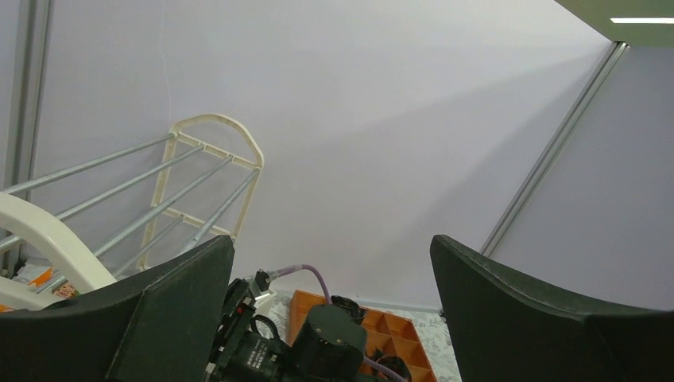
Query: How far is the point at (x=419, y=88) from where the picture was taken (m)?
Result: 0.805 m
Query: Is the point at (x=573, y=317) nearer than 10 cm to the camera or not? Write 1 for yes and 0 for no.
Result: 1
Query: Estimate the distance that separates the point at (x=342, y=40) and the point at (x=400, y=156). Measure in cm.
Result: 31.3 cm
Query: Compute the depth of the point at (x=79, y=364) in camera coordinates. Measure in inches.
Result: 2.4 in
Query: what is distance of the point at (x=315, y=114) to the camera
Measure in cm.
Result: 75.7 cm
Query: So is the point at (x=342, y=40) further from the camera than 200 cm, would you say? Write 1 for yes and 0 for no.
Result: 0
